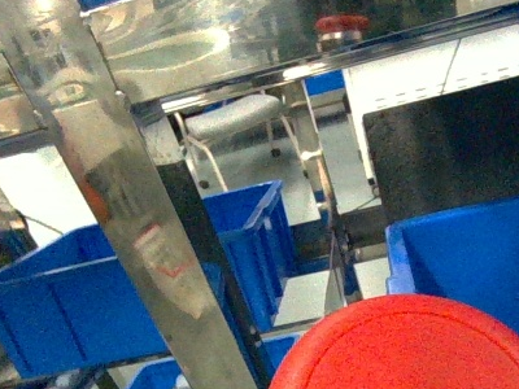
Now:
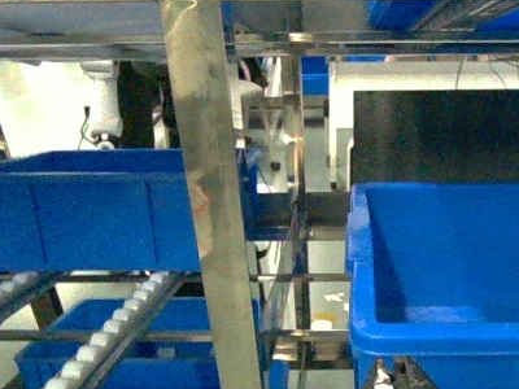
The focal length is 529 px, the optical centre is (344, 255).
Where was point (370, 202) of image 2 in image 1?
[409, 244]
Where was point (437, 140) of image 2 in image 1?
[477, 151]
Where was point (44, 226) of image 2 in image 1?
[74, 322]
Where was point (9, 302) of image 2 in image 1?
out of view
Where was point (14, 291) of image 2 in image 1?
out of view
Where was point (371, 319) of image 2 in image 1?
out of view
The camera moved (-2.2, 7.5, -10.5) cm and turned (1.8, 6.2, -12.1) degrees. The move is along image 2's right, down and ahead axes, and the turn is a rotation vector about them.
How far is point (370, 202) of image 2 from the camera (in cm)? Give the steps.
Match in image 1: (409, 244)
Lens distortion: small
Without the rotation = (409, 244) rotated by (-1.8, -6.2, 12.1) degrees = (351, 268)
Shift in y = 268 - 202 = 66 px
Pixels from centre = 268 - 255 = 13 px
Depth = (focal length · move down - pixels from centre · move ahead) / shift = (529 · 7.5 - 13 · (-10.5)) / 66 = (3967.5 - (-136.5)) / 66 = 4104 / 66 = 62.2 cm
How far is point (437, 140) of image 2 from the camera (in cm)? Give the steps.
Match in image 1: (477, 151)
Lens distortion: small
Without the rotation = (477, 151) rotated by (-1.8, -6.2, 12.1) degrees = (434, 194)
Shift in y = 194 - 140 = 54 px
Pixels from centre = 194 - 255 = -61 px
Depth = (focal length · move down - pixels from centre · move ahead) / shift = (529 · 7.5 - (-61) · (-10.5)) / 54 = (3967.5 - 640.5) / 54 = 3327 / 54 = 61.6 cm
